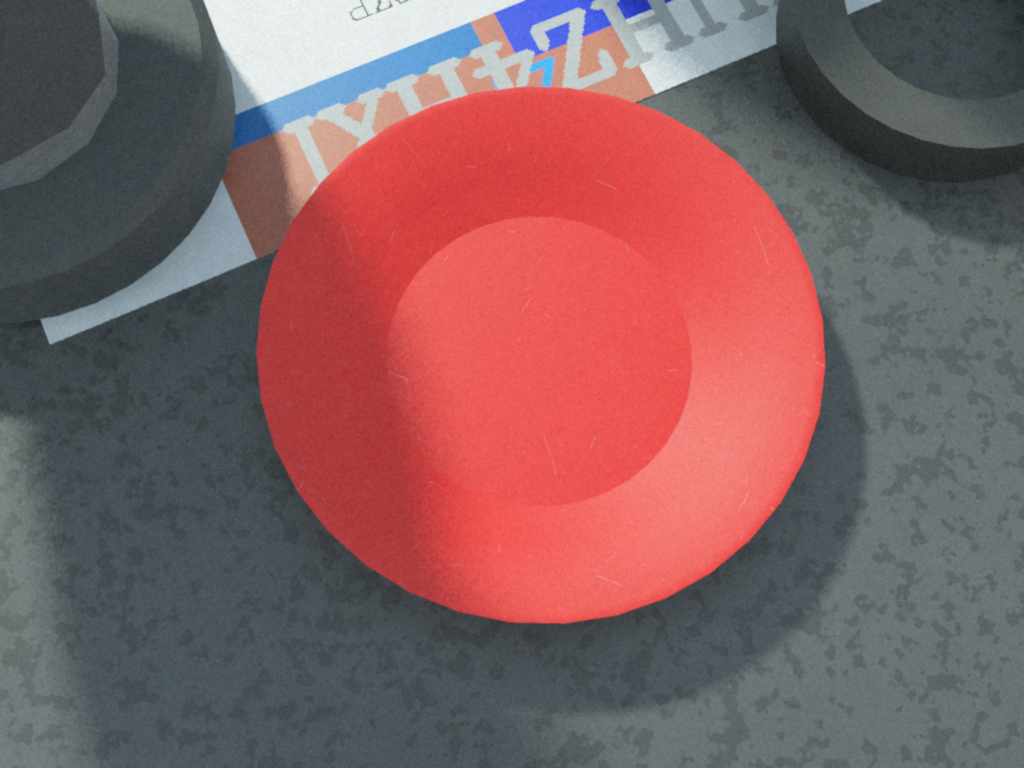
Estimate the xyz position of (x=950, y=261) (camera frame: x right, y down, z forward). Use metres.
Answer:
(0.143, -0.040, 0.401)

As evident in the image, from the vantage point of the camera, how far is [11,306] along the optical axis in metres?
0.374

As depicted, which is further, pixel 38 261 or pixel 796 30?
pixel 796 30

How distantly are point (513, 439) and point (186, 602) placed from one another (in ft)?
0.358

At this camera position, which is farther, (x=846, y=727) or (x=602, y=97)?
(x=602, y=97)

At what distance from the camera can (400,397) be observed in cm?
38.1

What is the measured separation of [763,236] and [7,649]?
0.259 metres

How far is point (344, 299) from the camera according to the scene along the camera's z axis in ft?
1.254

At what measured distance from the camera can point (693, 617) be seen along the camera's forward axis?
366mm

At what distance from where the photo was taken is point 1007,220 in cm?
40.6

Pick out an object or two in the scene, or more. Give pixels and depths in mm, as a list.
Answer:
- plate (540, 354): 385 mm

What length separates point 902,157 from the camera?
0.400 m

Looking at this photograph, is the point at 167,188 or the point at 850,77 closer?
the point at 167,188

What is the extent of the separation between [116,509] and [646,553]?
16.0 centimetres

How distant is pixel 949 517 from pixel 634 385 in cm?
10.4

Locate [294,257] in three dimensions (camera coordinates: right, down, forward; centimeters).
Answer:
(-6.7, -3.9, 37.5)

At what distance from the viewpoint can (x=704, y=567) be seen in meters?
0.348

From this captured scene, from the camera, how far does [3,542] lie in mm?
370
